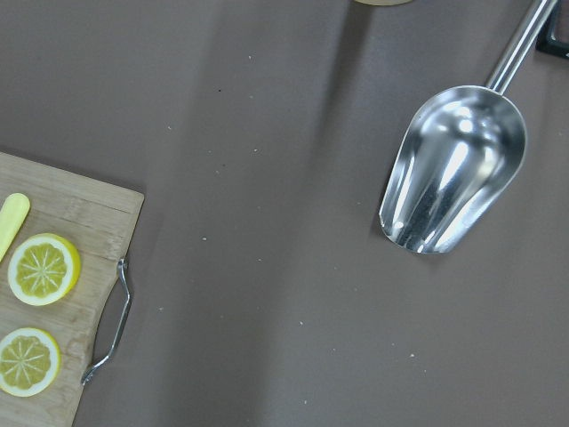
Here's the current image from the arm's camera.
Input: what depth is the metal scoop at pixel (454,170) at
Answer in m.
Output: 0.360 meters
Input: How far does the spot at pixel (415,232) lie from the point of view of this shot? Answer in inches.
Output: 14.4 inches
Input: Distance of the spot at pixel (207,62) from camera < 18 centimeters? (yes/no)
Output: no
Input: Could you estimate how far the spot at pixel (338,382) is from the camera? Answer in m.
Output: 0.366 meters
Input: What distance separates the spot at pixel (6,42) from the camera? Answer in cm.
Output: 40.6 centimeters
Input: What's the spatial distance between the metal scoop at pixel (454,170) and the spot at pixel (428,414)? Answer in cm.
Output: 21.6 centimeters
